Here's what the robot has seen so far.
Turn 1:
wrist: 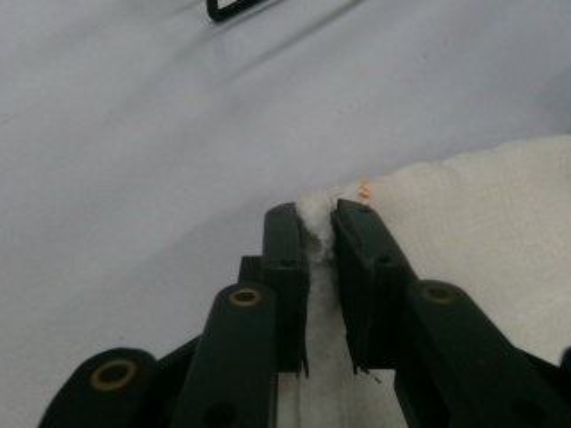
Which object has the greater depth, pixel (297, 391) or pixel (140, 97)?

Pixel (140, 97)

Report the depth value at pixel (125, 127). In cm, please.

Approx. 12.6 centimetres

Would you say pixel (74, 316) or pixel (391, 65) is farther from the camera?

Pixel (391, 65)

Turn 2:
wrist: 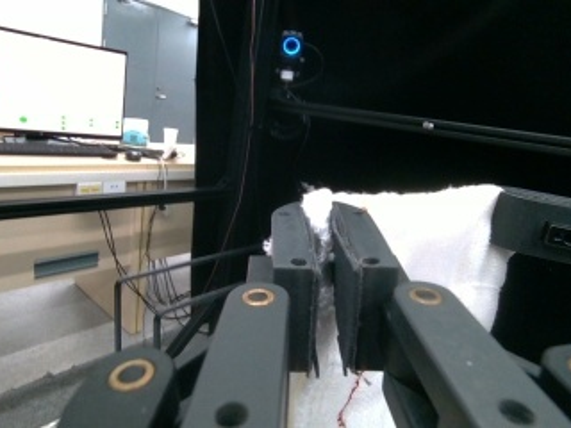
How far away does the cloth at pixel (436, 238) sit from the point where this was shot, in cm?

Approx. 16.1 centimetres

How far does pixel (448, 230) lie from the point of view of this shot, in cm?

Approx. 16.4 centimetres

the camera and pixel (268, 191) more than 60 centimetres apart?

Yes

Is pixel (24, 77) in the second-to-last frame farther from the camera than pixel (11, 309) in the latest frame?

No

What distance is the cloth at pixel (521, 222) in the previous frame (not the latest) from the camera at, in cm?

Approx. 10.3 centimetres

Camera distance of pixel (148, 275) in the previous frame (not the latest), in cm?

Approx. 10.7 centimetres

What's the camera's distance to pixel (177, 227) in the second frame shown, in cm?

Approx. 163.3 centimetres

